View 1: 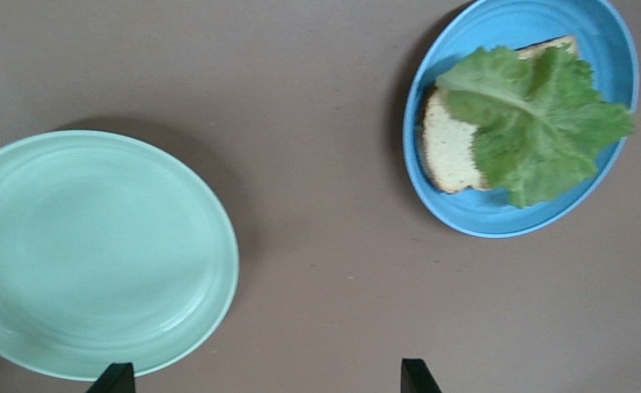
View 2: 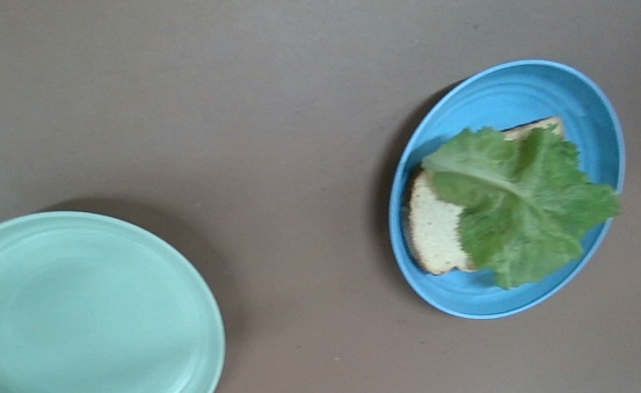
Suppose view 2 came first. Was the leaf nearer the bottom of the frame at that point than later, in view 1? yes
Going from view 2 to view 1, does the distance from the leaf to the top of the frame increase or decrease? decrease
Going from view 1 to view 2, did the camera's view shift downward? no
